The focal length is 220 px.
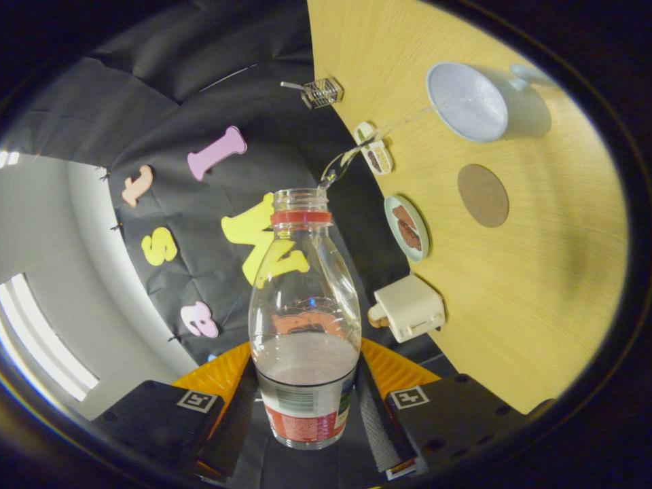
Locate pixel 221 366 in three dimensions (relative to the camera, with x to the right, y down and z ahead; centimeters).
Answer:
(-5.4, 7.4, 9.1)

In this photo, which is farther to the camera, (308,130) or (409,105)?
(308,130)

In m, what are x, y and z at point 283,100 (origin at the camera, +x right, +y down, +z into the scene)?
(-0.148, -0.661, 0.699)

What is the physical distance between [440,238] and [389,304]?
24.6cm

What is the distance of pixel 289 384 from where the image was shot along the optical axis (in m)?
0.087

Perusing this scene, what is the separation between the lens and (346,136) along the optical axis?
71.4 centimetres

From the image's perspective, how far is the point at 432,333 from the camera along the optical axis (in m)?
0.677

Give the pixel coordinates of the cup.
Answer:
(468, 102)

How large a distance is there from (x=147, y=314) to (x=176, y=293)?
0.486 m

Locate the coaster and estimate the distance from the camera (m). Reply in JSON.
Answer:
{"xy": [483, 195], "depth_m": 0.225}

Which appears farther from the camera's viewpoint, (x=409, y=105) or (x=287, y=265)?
(x=409, y=105)

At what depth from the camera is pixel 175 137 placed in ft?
2.507

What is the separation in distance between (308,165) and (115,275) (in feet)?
5.057

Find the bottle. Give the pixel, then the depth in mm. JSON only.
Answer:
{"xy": [304, 319], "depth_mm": 94}

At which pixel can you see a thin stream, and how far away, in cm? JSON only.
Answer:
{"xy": [365, 140], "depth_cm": 51.3}

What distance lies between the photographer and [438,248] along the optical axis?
17.43 inches

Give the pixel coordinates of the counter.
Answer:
(542, 284)

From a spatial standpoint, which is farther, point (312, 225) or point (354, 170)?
point (354, 170)

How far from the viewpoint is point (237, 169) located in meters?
0.782

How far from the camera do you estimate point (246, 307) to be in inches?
36.37

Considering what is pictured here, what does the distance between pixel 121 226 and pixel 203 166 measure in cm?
77.2

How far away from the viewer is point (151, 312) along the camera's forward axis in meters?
1.065
